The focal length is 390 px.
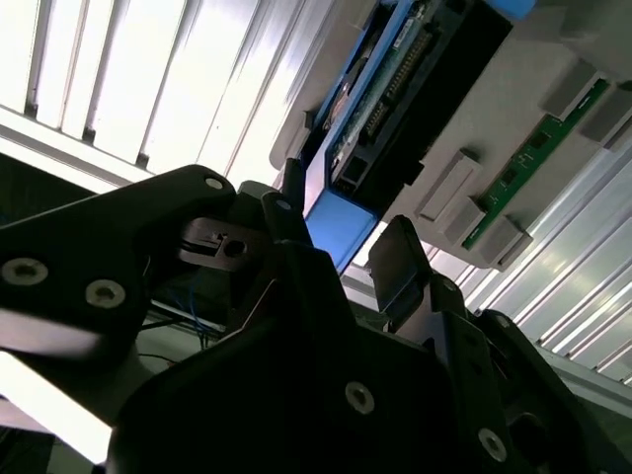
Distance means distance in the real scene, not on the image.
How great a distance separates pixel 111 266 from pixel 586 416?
0.111m

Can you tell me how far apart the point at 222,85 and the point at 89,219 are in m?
0.210

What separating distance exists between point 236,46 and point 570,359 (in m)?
0.424

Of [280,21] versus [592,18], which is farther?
[280,21]

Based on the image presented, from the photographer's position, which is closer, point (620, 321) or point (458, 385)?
point (458, 385)

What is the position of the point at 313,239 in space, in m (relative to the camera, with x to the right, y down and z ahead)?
(-0.001, 0.002, 0.138)

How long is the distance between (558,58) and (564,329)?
25.4 centimetres

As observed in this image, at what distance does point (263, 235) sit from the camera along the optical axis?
105 mm

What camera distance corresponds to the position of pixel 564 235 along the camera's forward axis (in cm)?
31.9

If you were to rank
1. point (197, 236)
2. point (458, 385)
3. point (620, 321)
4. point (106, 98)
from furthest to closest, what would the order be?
point (620, 321), point (106, 98), point (197, 236), point (458, 385)

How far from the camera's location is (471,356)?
0.086 meters

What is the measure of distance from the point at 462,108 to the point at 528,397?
0.694ft

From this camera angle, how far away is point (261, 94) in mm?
265

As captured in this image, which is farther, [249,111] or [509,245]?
[509,245]

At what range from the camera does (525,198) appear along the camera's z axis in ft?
0.972

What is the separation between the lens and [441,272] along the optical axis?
13.33 inches

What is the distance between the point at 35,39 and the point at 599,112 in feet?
1.223

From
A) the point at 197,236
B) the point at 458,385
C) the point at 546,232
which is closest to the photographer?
the point at 458,385

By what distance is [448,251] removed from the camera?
0.320 meters

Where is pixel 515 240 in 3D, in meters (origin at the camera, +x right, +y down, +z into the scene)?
(0.149, 0.004, 0.289)

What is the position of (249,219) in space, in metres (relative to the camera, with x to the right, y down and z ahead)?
(-0.018, -0.004, 0.108)

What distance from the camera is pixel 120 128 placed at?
0.277 metres

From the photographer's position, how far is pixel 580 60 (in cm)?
24.6
